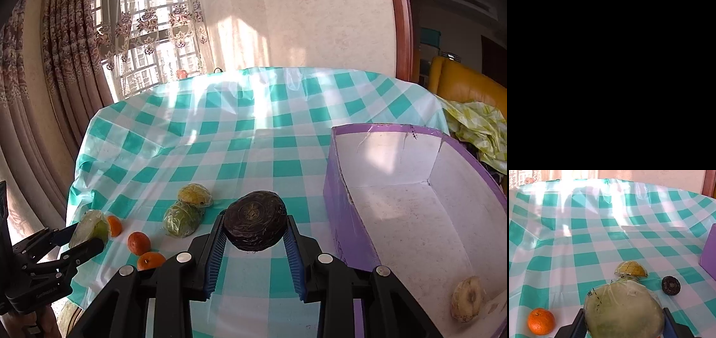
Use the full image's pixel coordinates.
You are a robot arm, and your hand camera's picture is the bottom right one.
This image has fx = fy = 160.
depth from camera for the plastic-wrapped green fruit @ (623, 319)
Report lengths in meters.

It's roughly 0.094 meters from the lens.

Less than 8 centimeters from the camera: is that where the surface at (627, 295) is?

No

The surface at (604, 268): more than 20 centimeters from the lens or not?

Yes

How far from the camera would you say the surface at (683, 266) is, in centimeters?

The camera is 36.7 centimeters from the surface at (683, 266).

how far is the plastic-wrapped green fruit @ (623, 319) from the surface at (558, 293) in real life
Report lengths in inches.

roughly 8.2 inches

